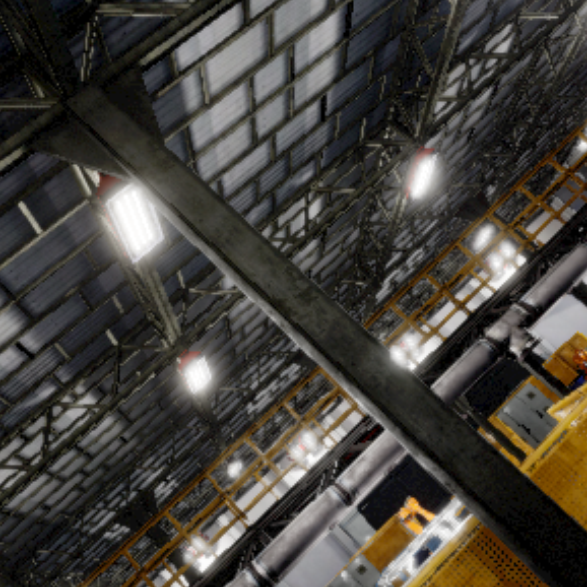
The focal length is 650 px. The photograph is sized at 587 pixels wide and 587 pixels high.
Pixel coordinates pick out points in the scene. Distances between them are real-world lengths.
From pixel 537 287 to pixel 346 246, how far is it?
30.0 feet

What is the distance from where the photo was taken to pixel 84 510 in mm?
19591

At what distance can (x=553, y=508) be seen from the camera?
16.9 ft

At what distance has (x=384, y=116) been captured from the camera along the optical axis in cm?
1654

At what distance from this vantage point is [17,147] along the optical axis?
680 cm

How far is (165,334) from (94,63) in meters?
6.58

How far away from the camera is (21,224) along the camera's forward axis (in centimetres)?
929

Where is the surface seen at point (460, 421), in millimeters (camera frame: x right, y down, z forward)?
(1359, 1081, 5438)

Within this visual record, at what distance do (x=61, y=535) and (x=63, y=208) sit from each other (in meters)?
14.4

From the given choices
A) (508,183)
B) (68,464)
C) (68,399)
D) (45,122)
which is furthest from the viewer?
(508,183)

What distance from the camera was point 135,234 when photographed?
29.2 ft

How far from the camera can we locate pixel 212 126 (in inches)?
445

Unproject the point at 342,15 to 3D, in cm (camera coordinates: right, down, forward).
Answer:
(80, -487, 1204)

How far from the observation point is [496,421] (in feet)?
66.3

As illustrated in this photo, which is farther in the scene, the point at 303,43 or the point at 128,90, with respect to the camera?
the point at 303,43

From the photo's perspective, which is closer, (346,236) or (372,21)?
(372,21)

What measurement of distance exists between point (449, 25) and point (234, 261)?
9.26 m

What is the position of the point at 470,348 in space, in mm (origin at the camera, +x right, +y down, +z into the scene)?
(3308, 1096, 12612)

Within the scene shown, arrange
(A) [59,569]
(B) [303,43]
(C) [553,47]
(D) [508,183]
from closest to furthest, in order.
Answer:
(B) [303,43], (A) [59,569], (C) [553,47], (D) [508,183]

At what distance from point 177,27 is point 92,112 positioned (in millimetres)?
1558

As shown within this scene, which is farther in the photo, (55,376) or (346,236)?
(346,236)

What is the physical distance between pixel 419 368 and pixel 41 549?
14.2 metres

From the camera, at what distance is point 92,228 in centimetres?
1063
